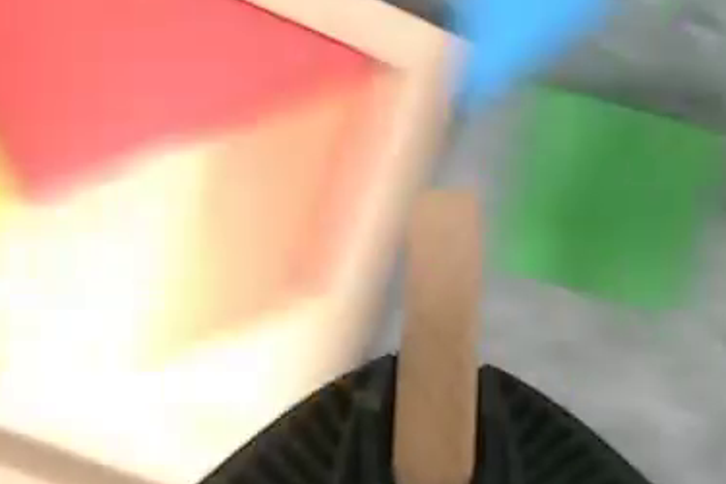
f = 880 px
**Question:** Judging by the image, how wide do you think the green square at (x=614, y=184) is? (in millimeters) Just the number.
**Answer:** 37

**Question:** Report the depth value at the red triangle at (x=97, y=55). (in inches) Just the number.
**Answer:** 6

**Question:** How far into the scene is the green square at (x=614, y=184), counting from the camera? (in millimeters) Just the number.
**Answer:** 157

